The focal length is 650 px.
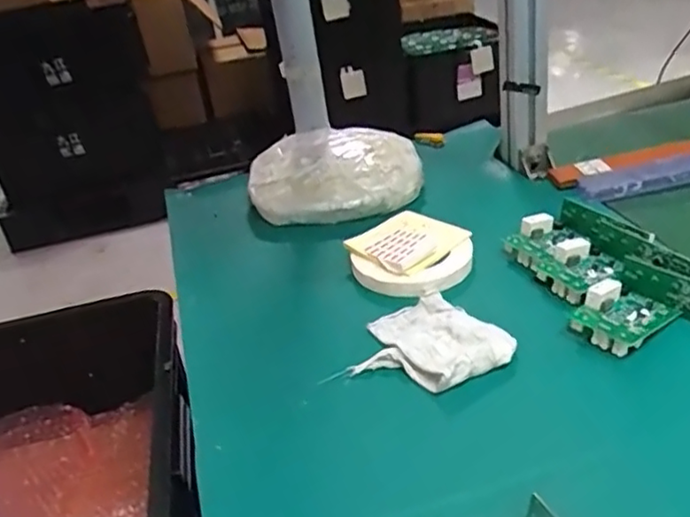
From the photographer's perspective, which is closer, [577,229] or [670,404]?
[670,404]

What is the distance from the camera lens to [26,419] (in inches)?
34.40

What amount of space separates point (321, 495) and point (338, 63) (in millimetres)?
1858

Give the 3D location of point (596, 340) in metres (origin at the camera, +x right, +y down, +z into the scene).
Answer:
(0.192, 0.063, 0.492)

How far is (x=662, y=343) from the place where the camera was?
18.93 inches

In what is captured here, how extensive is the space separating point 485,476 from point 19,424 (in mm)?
705

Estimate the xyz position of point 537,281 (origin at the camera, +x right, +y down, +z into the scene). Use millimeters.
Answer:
(171, 21, 573)

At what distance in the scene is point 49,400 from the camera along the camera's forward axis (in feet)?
2.902

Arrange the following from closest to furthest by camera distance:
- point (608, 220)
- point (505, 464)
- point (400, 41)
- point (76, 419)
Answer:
point (505, 464)
point (608, 220)
point (76, 419)
point (400, 41)

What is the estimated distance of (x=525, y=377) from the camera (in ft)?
1.580

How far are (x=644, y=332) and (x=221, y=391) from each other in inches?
12.79

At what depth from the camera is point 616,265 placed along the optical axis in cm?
55.0

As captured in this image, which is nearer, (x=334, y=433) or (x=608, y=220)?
(x=334, y=433)

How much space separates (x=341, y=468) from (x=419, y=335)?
0.137 meters

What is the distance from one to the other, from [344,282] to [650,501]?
32.7cm

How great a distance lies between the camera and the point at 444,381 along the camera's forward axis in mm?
468

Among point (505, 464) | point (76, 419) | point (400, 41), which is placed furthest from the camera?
point (400, 41)

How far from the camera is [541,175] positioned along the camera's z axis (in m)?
0.739

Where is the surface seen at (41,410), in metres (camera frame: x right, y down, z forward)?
(-0.404, 0.202, 0.875)

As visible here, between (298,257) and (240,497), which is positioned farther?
(298,257)

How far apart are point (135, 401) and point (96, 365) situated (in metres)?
0.074

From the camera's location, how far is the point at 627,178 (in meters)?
0.688

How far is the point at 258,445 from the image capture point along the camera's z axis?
0.462 meters
